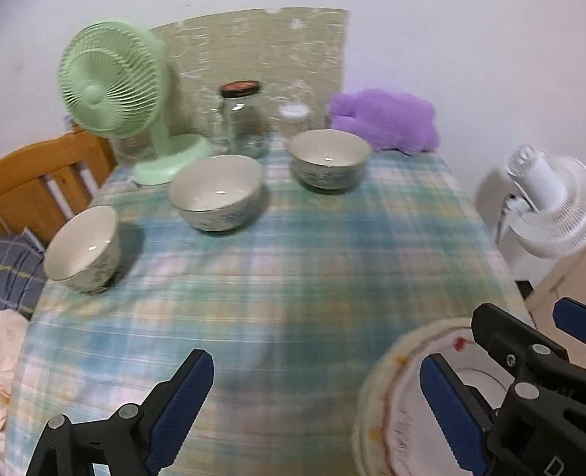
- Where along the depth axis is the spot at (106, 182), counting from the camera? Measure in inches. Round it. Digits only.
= 20
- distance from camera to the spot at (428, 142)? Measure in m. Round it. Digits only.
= 0.51
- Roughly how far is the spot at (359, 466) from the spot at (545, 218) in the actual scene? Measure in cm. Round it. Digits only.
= 67
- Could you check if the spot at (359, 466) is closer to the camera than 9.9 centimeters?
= No
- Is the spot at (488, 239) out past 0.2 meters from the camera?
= Yes
